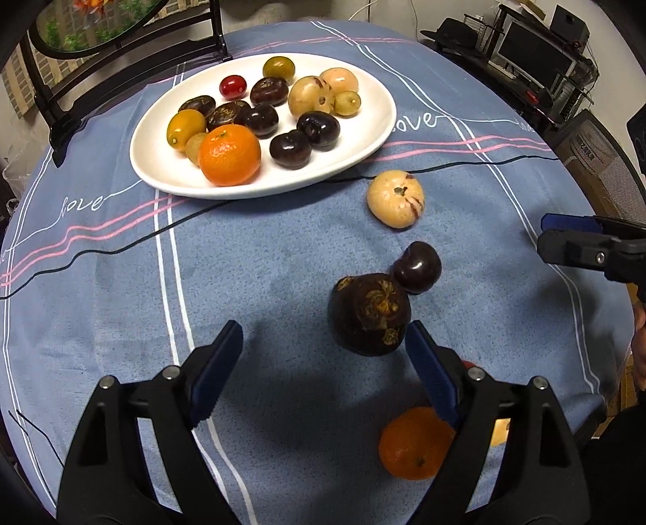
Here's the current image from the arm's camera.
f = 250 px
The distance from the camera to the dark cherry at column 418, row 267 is 13.9cm.
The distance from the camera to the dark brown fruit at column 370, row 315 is 12.1cm.
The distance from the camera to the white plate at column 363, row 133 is 19.7cm.
